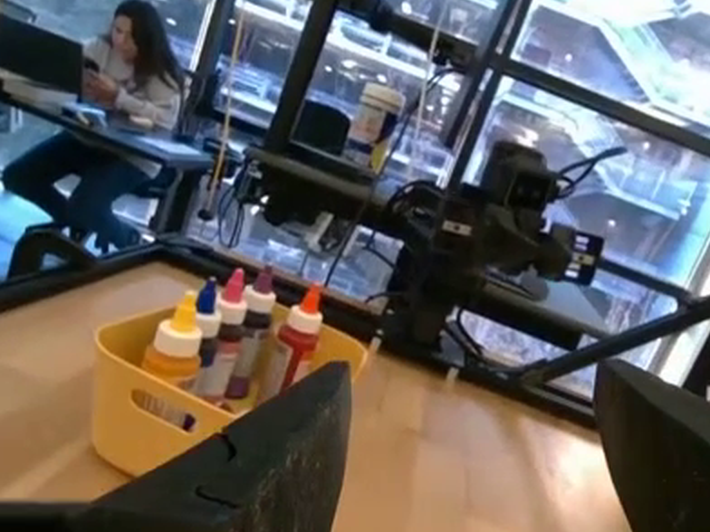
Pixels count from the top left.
Measure the tray at x=147, y=411 to the surface at x=638, y=399, straight line. (in centimetres)
33.1 cm
Measure the surface at x=335, y=469 to the surface at x=214, y=350, straight line. (in centimetres)
36.7 cm
Measure the surface at x=549, y=9 to the surface at x=156, y=270, straight line. (in centimetres)
315.8 cm
Measure the surface at x=667, y=20 to the surface at x=410, y=109, straight line. (in centimetres)
248.0 cm
distance camera the surface at x=638, y=399
(in centimetres)
8.3 cm
How far back from the lens is the tray at x=147, y=411? (in centimetres)
36.1 cm
Depth of the surface at x=214, y=350 from the viewer? (in centimetres)
44.0 cm
what depth is the surface at x=667, y=20 at
(in centimetres)
310.9 cm
